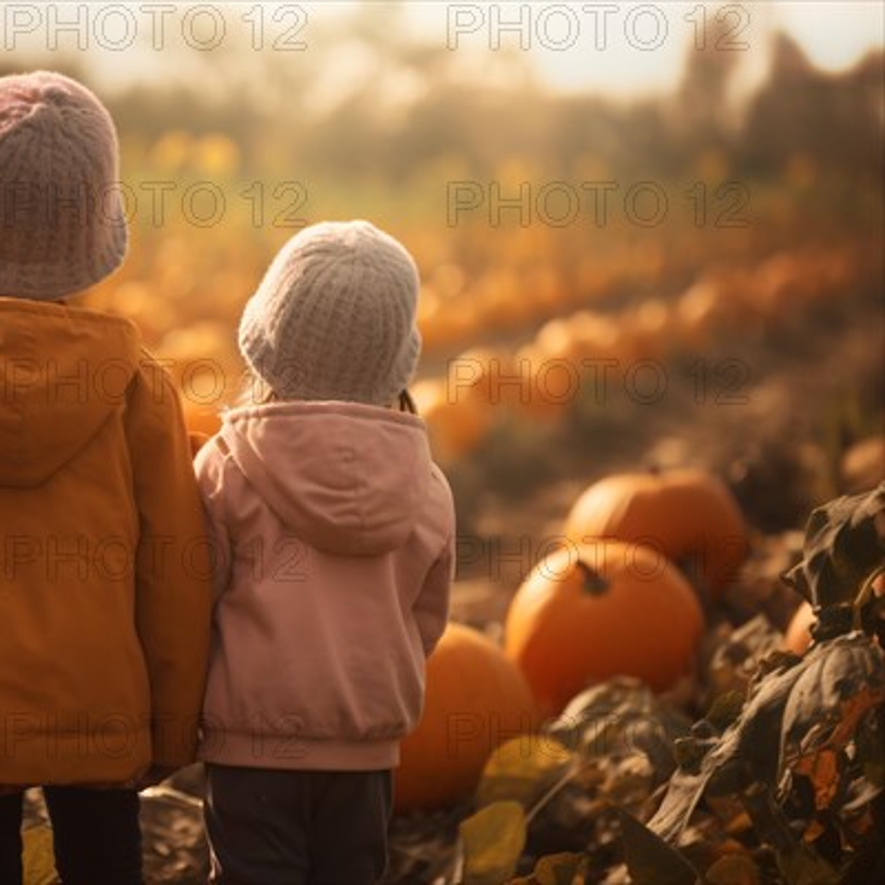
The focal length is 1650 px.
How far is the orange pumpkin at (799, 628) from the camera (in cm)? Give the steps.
Endpoints: (809, 604), (793, 653)
Actual size ≈ 11.3 cm
Size in pixels = √((809 − 793)² + (653 − 604)²) = 52 px
Distance = focal length × actual size ÷ size in pixels = 1650 × 11.3 ÷ 52 = 358.6 cm
